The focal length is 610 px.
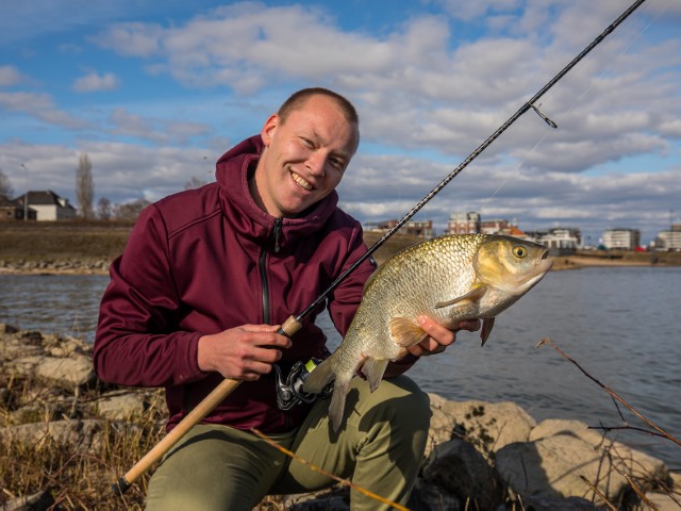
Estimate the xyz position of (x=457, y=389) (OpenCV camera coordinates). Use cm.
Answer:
(167, 192, 873)

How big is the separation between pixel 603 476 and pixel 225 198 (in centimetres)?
319

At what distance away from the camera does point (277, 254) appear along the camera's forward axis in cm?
310

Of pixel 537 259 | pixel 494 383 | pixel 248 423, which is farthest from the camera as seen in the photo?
pixel 494 383

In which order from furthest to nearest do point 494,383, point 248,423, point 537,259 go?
1. point 494,383
2. point 248,423
3. point 537,259

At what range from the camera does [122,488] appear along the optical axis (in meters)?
2.68

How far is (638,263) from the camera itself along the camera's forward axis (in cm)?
8004

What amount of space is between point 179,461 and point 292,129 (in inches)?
66.9

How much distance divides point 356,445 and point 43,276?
1472 inches

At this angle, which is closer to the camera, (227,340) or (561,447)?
(227,340)

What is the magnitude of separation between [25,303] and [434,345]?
63.5 feet

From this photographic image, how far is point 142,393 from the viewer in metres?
6.03

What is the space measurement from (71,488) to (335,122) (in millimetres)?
2633

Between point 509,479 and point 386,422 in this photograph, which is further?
point 509,479

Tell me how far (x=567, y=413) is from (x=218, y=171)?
6352 millimetres

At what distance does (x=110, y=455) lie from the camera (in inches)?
164

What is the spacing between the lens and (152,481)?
2.60 metres

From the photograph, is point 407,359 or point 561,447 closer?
point 407,359

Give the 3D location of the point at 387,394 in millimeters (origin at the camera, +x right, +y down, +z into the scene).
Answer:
(235, 689, 3014)

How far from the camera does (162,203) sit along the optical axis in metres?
2.98

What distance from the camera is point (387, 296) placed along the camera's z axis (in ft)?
8.72

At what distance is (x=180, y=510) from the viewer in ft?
7.71

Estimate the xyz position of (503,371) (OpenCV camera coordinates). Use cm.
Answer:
(270, 191, 1006)
